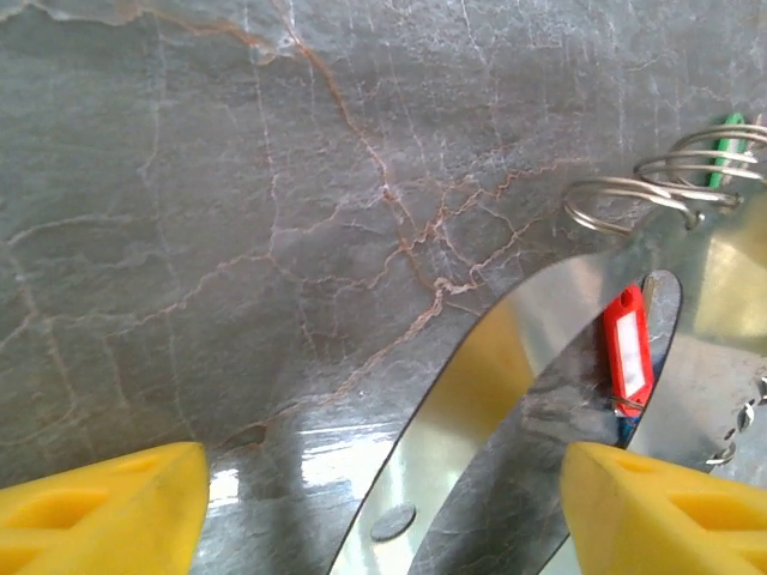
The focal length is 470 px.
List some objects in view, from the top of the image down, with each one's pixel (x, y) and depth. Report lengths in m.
- metal key ring: [660, 170]; 0.169 m
- metal key ring: [622, 187]; 0.157 m
- red key tag: [624, 319]; 0.156 m

